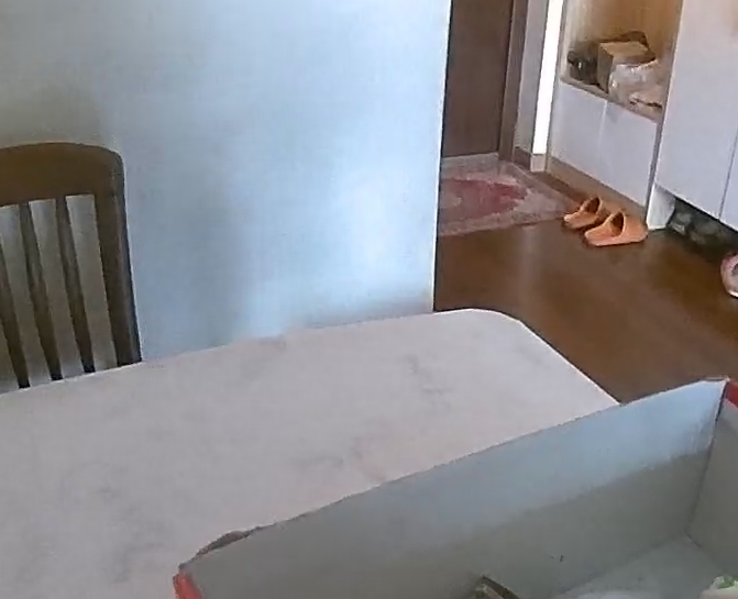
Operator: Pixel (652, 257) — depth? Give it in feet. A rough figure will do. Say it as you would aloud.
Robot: Eight feet.
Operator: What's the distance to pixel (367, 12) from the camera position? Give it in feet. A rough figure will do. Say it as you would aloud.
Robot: Four feet.
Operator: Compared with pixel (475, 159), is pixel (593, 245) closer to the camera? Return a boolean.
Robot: True
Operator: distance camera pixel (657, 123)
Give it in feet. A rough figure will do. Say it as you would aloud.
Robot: Eight feet.
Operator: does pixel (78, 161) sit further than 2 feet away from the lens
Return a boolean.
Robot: True
